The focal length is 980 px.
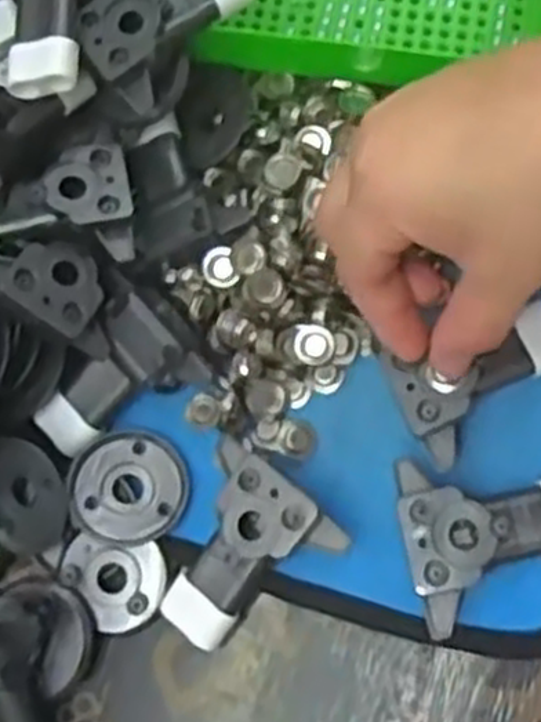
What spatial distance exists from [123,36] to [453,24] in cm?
13.2

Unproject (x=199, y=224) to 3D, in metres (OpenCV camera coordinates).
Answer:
(-0.026, -0.051, 0.363)

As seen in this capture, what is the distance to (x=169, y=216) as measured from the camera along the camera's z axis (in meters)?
0.375

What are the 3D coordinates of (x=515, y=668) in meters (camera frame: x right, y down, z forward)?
(0.084, 0.104, 0.345)

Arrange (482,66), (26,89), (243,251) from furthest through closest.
(243,251) > (26,89) > (482,66)

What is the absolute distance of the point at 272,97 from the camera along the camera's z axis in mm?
395

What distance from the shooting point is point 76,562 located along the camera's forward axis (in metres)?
0.372

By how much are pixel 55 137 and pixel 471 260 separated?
0.574ft

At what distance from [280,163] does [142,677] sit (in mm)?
195

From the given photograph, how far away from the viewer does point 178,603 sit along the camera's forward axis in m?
0.359

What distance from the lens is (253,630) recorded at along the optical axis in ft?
1.199

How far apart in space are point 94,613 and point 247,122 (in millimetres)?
195

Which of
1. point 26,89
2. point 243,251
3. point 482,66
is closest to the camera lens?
point 482,66

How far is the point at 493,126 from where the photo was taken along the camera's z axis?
10.48 inches

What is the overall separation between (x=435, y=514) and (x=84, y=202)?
0.538 ft

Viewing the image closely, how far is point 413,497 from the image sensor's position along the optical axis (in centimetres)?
33.9

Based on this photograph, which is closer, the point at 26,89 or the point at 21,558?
the point at 26,89

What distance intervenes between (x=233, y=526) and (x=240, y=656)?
0.049 meters

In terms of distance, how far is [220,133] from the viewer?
389mm

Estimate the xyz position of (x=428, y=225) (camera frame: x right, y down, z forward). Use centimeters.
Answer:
(4.6, -3.9, 28.2)

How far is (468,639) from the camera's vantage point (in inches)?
13.66

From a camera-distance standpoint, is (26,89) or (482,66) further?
(26,89)
